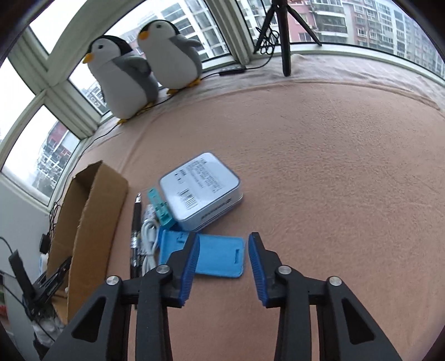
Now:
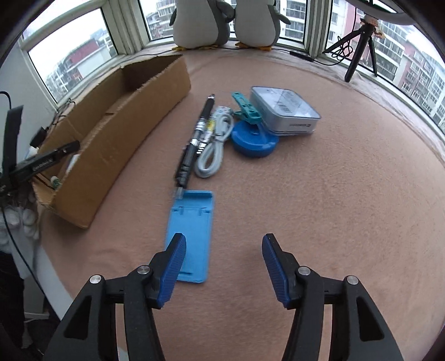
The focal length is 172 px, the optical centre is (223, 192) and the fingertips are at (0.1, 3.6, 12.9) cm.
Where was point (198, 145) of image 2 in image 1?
[138, 262]
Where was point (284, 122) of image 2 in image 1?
[193, 221]
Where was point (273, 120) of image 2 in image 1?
[182, 223]
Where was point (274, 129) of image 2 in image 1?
[188, 229]
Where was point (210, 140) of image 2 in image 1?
[145, 254]
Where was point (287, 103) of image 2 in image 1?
[195, 186]
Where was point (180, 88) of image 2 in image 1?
[116, 190]
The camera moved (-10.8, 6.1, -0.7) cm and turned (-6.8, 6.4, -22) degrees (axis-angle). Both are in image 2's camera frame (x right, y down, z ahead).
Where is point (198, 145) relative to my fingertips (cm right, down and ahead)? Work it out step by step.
Match in image 1: (138, 262)
Lens distortion: too large to triangulate
Depth ≈ 16.2 cm
Right of the camera ≈ -2.4 cm
Down from the camera ≈ -4.6 cm
From the fingertips = (right, down, depth) − fingertips = (-2.4, -4.6, 16.2) − (0.1, 3.6, 12.9) = (-2.5, -8.2, 3.3) cm
Between the fingers? no
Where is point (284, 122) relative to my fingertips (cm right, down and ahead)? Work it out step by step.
Match in image 1: (193, 221)
Lens distortion: too large to triangulate
Depth ≈ 15.2 cm
Right of the camera ≈ 6.1 cm
Down from the camera ≈ -6.9 cm
From the fingertips = (right, down, depth) − fingertips = (6.1, -6.9, 15.2) − (0.1, 3.6, 12.9) = (6.0, -10.5, 2.3) cm
Between the fingers? no
